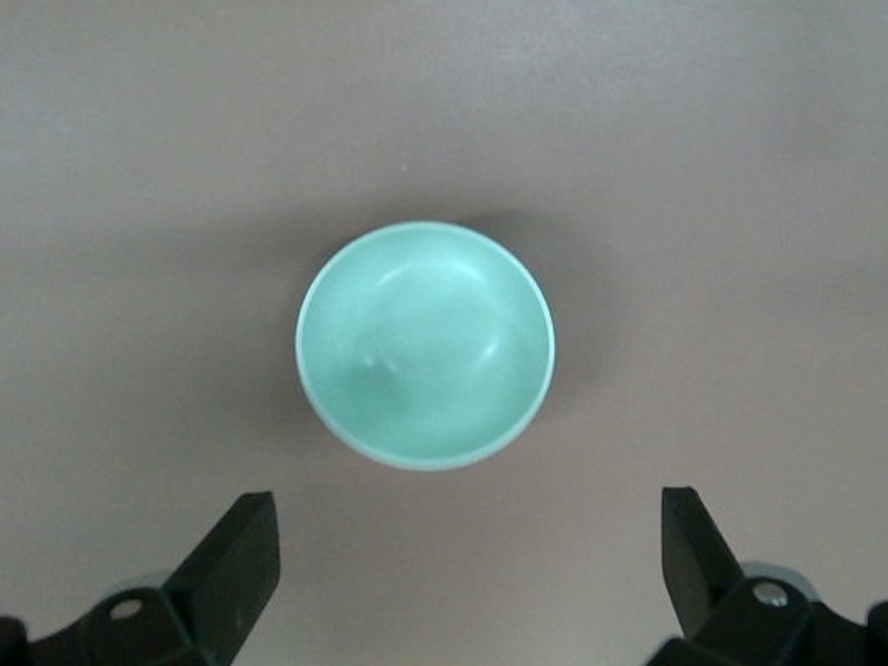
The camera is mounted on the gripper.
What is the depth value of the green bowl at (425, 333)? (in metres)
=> 0.375 metres
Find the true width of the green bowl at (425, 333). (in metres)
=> 0.140 metres
